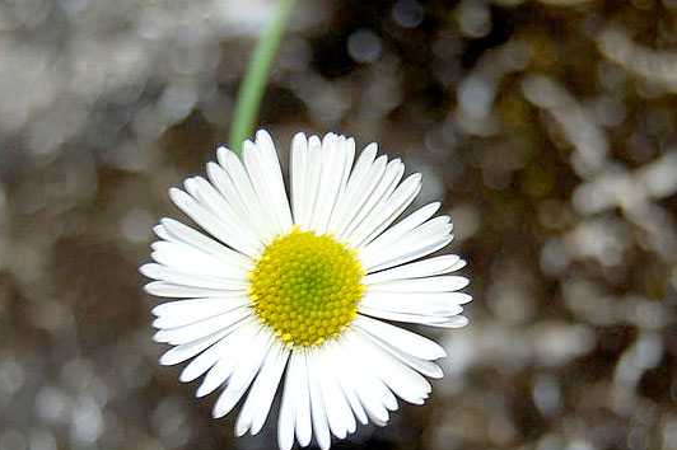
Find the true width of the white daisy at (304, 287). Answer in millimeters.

21 millimeters

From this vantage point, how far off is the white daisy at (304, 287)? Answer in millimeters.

82 millimeters

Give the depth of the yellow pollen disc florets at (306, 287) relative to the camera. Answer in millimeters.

82 millimeters

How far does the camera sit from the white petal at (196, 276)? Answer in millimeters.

80 millimeters

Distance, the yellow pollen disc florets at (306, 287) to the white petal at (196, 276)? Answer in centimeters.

0.7 centimeters

